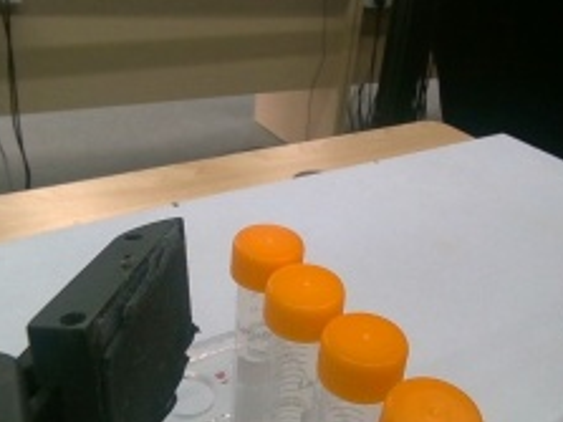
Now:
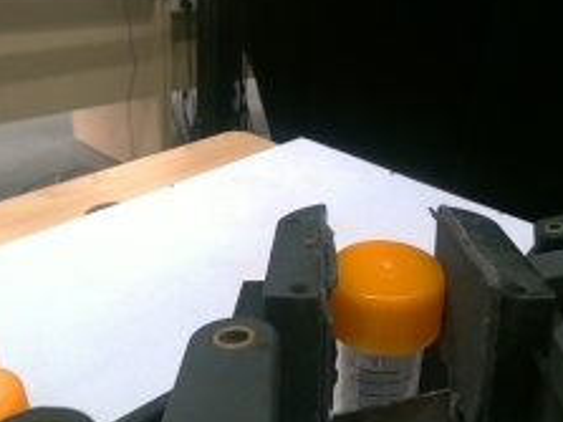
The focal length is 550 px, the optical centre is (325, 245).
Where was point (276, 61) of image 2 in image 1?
[463, 62]
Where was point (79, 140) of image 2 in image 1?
[258, 122]
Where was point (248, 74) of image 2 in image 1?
[432, 74]
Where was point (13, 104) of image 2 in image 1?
[213, 82]
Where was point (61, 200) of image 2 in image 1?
[273, 163]
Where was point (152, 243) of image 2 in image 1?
[360, 211]
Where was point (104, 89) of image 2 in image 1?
[292, 76]
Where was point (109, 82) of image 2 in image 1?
[297, 69]
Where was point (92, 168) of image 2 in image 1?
[266, 149]
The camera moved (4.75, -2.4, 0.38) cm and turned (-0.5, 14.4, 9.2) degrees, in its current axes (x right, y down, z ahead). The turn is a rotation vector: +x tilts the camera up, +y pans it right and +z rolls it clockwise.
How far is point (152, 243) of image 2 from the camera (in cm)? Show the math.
Match in image 1: (360, 211)
Lens distortion: small
Corrected for the turn = (360, 211) rotated by (0.5, -14.4, -9.2) degrees = (215, 212)
Shift in x = 215 - 152 = 63 px
Pixels from centre = 215 - 325 = -110 px
Depth = (focal length · move right - pixels from centre · move ahead) / shift = (550 · 4.75 - (-110) · 0.38) / 63 = (2612.5 - (-41.8)) / 63 = 2654.3 / 63 = 42.1 cm
